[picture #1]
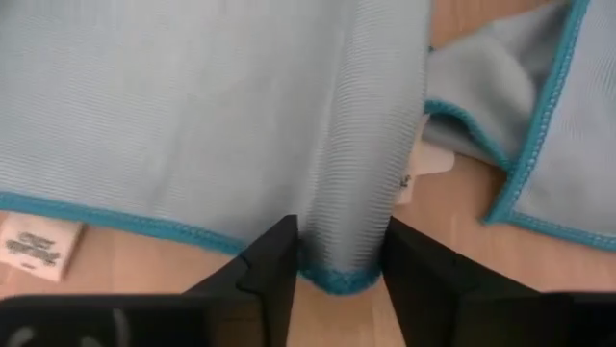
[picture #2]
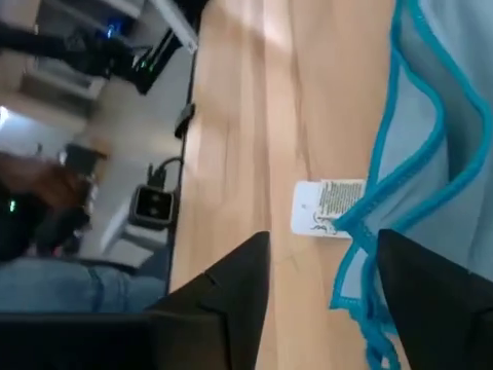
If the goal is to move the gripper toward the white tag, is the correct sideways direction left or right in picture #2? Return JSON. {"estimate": "right"}
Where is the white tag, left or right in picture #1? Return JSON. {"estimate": "left"}
